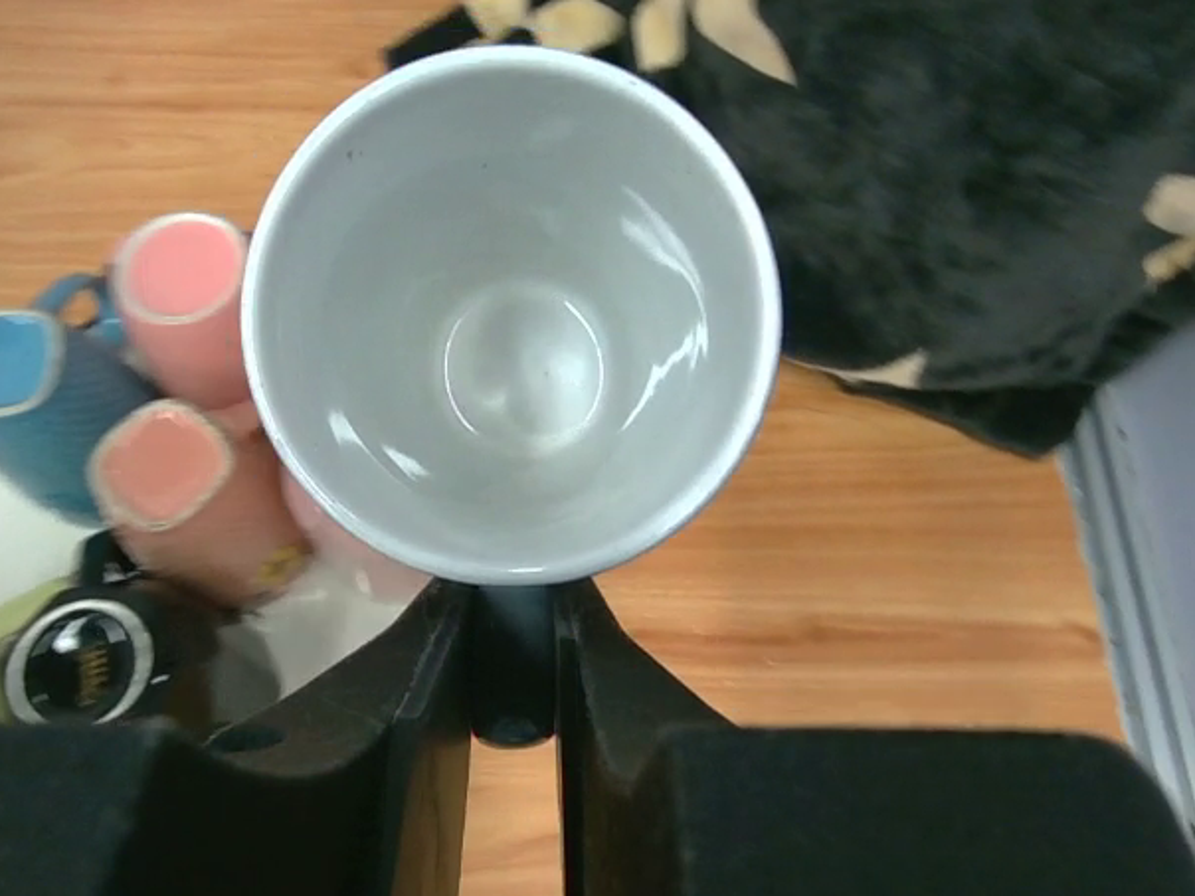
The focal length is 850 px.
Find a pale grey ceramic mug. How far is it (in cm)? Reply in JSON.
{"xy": [513, 285], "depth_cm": 14.0}
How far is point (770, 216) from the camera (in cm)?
42.6
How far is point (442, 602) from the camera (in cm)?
11.9
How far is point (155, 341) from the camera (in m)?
0.36
